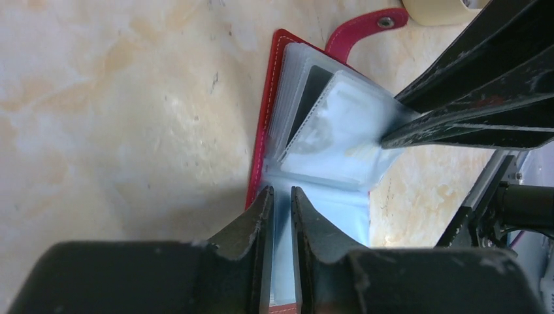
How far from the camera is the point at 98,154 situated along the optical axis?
0.11 metres

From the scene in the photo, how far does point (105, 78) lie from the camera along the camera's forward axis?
0.11 metres

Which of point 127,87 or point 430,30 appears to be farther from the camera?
point 430,30

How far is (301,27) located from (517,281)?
170 millimetres

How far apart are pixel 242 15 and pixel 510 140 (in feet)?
0.52

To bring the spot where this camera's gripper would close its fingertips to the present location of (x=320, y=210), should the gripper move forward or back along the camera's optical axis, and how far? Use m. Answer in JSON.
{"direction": "forward", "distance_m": 0.020}

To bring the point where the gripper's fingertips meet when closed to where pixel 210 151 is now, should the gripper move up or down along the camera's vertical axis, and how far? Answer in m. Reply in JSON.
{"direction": "up", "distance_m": 0.022}

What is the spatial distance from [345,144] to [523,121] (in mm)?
84

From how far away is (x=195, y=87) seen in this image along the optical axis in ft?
0.43

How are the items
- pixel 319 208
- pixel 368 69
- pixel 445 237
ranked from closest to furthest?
1. pixel 319 208
2. pixel 368 69
3. pixel 445 237

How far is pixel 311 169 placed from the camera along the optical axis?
0.16 metres

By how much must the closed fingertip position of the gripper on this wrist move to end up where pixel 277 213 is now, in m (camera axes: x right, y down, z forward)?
(-0.002, 0.011, 0.004)

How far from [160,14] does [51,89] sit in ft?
0.17

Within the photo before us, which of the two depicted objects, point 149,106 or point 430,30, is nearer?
point 149,106

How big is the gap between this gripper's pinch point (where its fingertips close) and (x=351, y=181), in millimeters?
54

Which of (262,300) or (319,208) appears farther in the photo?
(319,208)

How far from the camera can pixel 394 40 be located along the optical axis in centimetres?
23.8

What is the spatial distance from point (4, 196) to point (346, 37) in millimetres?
198

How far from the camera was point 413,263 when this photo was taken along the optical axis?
0.03 metres

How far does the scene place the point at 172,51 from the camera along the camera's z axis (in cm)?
12.4

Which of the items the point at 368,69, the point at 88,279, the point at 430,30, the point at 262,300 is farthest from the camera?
the point at 430,30

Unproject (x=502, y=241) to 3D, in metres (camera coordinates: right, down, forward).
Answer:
(0.303, 0.116, 0.382)

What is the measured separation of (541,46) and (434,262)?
0.469 ft

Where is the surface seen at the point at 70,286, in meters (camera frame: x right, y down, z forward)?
(-0.023, 0.014, 0.030)

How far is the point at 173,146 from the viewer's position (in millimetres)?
125

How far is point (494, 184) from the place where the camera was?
393 mm

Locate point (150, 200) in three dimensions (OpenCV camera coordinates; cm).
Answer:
(-5.6, 1.8, 12.0)
